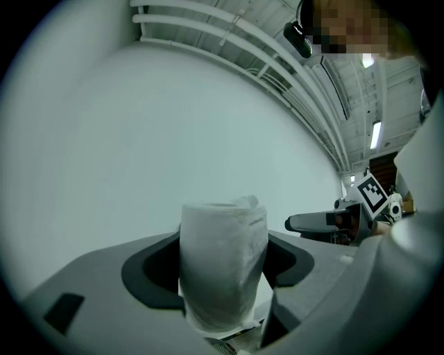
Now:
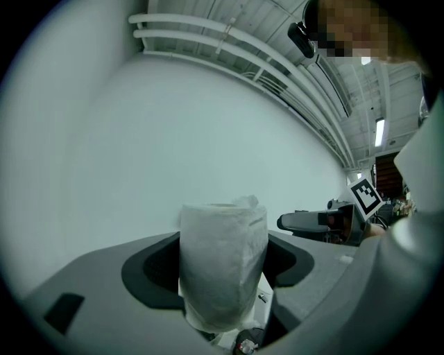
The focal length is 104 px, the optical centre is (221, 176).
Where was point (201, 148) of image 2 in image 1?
[203, 142]
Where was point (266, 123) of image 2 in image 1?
[272, 122]
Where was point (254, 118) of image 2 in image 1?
[261, 115]
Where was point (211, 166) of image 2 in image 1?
[216, 166]
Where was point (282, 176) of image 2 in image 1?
[291, 180]
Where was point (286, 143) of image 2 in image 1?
[291, 144]
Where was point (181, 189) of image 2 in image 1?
[176, 198]
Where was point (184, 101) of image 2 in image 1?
[183, 88]
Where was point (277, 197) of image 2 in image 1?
[289, 204]
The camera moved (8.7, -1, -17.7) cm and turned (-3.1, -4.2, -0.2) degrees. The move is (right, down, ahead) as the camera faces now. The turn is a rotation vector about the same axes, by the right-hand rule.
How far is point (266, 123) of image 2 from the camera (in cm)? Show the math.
Match in image 1: (272, 122)
Lens distortion: too large to triangulate
Estimated depth: about 103.5 cm
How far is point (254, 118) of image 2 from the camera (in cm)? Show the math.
Match in image 1: (261, 115)
Lens distortion: too large to triangulate
Estimated depth: about 98.2 cm
